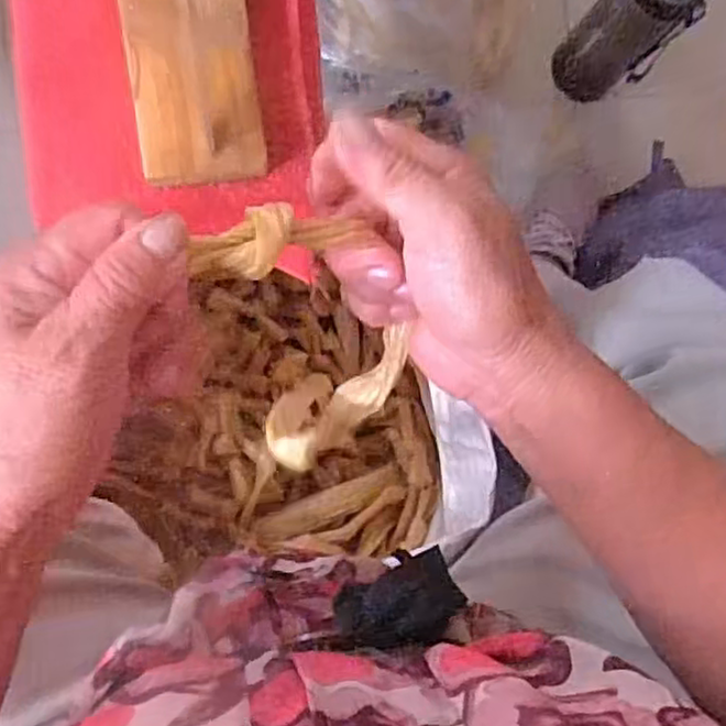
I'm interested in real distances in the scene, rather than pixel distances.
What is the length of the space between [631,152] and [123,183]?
676mm

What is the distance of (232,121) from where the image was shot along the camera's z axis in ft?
1.28

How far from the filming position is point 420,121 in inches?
30.36

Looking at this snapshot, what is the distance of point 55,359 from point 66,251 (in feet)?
0.12

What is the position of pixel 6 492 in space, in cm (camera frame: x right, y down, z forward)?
(-11.3, 4.1, 24.1)

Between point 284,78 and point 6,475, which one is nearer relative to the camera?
point 6,475

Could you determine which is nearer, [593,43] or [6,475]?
[6,475]

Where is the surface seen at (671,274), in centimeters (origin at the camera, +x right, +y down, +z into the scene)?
(24.9, -7.0, 64.0)

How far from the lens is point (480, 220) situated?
0.28 meters

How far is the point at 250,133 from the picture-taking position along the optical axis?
0.39 metres

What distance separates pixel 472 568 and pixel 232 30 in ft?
1.11

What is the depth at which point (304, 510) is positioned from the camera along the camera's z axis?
24.09 inches

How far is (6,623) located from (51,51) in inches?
10.82

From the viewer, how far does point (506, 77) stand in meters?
0.85

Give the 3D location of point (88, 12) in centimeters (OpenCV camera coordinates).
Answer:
(-13.4, -16.9, 39.8)

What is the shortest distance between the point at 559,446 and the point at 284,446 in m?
0.20

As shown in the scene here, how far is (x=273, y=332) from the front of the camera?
0.64 meters

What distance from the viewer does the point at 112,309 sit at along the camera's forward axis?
243 millimetres

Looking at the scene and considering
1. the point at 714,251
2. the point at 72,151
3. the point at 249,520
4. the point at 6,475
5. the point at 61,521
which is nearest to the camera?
the point at 6,475

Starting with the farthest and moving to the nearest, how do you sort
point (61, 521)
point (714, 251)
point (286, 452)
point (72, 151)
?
point (714, 251) > point (286, 452) > point (72, 151) > point (61, 521)

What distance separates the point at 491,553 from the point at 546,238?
397mm

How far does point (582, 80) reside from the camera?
2.611ft

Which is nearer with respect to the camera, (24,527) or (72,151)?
(24,527)
